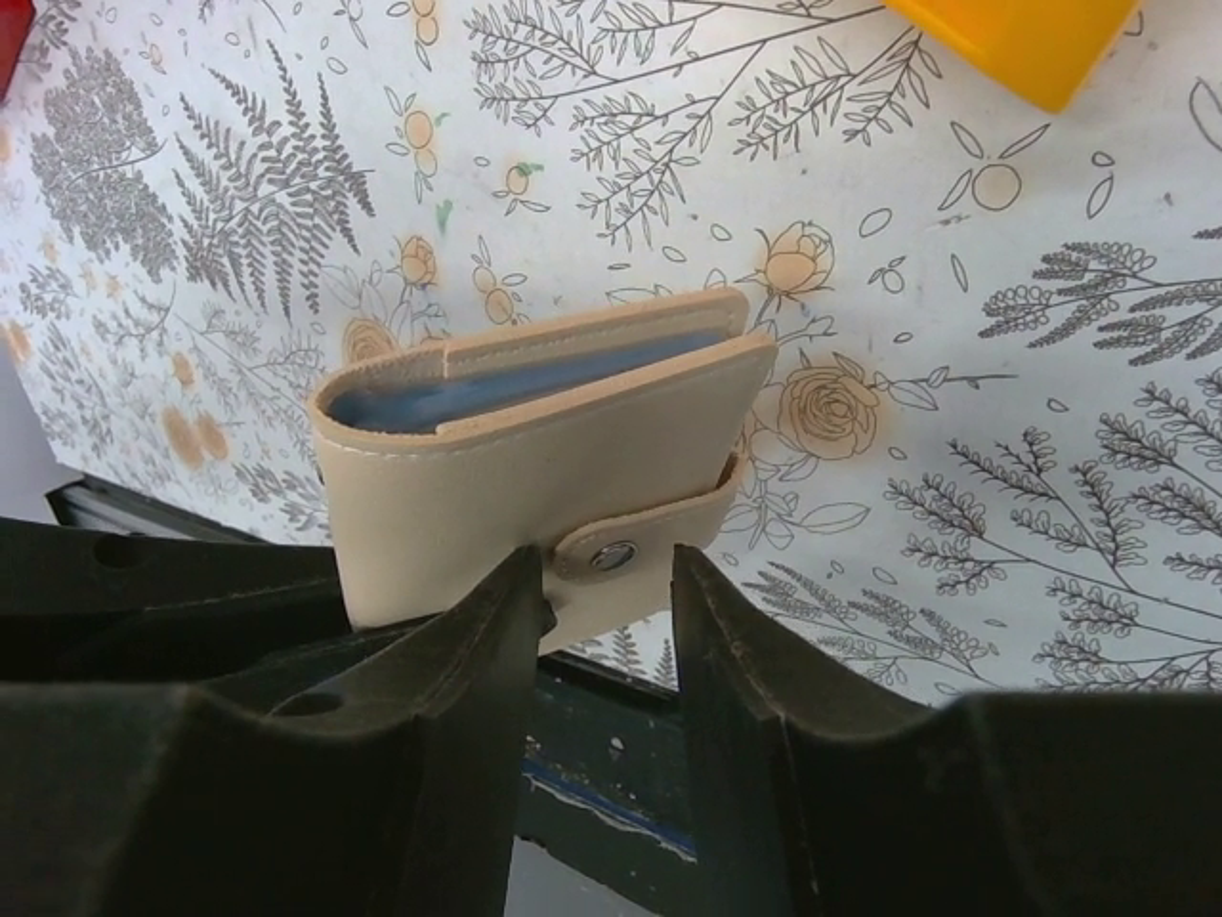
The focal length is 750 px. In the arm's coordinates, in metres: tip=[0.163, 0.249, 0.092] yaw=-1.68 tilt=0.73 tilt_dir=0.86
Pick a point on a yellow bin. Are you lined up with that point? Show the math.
Yellow bin: pixel (1037, 46)
Where the gripper would land if it went straight down: (619, 554)
Error right in the picture: about 0.050 m
Error up in the picture: about 0.091 m
Picture right, in the arm's axes = (cos(yaw), sin(yaw)) = (cos(-1.68), sin(-1.68)) = (-0.109, -0.994)
Picture up, in the arm's axes = (-sin(yaw), cos(yaw)) = (0.994, -0.109)
Move = error right * picture right + error up * picture up = 0.050 * (-0.109, -0.994) + 0.091 * (0.994, -0.109) = (0.085, -0.060) m
Target = tip + move = (0.163, 0.249) + (0.085, -0.060) = (0.248, 0.189) m
Length of the move = sqrt(0.085^2 + (-0.060)^2) = 0.104 m
Lined up (within 0.02 m)? 0.104 >= 0.02, so no
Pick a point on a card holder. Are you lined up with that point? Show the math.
Card holder: pixel (575, 438)
Where the gripper would land if it went straight down: (619, 554)
Error right in the picture: about 0.005 m (as if seen from straight overhead; perspective puts the point's pixel left of the landing spot)
Error up in the picture: about 0.034 m
Picture right, in the arm's axes = (cos(yaw), sin(yaw)) = (cos(-1.68), sin(-1.68)) = (-0.109, -0.994)
Picture up, in the arm's axes = (-sin(yaw), cos(yaw)) = (0.994, -0.109)
Move = error right * picture right + error up * picture up = 0.005 * (-0.109, -0.994) + 0.034 * (0.994, -0.109) = (0.033, -0.009) m
Target = tip + move = (0.163, 0.249) + (0.033, -0.009) = (0.196, 0.240) m
Length of the move = sqrt(0.033^2 + (-0.009)^2) = 0.034 m
Lined up (within 0.02 m)? 0.034 >= 0.02, so no
